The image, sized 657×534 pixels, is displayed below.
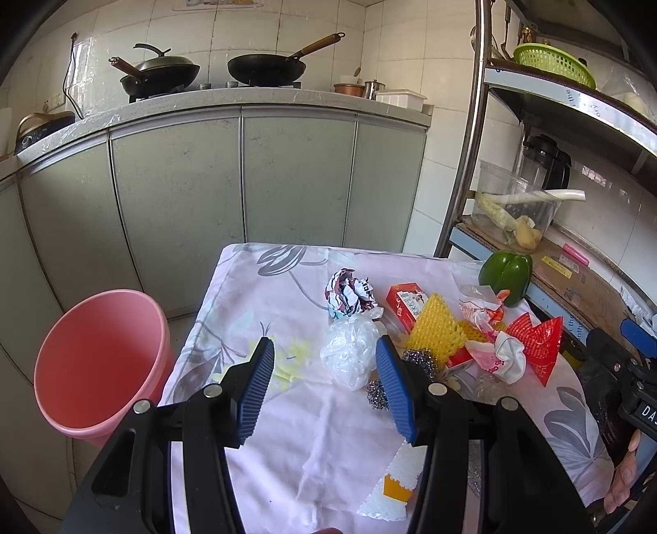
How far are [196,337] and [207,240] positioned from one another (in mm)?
590

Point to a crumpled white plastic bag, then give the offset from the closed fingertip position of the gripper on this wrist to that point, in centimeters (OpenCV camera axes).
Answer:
[349,349], offset (1.9, 2.4, 7.6)

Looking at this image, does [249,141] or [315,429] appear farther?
[249,141]

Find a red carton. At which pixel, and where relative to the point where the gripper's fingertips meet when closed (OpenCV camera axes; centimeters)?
(405, 306), offset (9.4, -0.2, 16.4)

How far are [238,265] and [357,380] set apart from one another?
23.7cm

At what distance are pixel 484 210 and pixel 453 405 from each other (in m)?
0.60

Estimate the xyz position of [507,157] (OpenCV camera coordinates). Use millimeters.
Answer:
(627, -421, 638)

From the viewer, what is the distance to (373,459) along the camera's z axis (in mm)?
166

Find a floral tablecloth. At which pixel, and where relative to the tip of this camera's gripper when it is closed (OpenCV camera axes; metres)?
[288, 431], offset (-0.032, 0.092, 0.052)

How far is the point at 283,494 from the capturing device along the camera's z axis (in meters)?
0.13

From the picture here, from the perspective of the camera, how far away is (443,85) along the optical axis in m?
0.74

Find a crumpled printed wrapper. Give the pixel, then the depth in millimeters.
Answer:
(349,293), 269 millimeters

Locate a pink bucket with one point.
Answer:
(99, 362)

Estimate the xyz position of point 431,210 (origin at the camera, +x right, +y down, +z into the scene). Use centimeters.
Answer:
(46.6, -30.6, 103.7)

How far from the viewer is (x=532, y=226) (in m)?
0.46

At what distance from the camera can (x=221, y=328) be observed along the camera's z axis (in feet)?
0.86

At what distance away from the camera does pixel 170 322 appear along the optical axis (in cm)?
82.5

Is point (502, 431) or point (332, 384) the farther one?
point (332, 384)

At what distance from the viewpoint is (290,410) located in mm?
200

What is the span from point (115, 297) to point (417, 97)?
3.661 ft

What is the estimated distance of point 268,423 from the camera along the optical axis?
0.609 ft
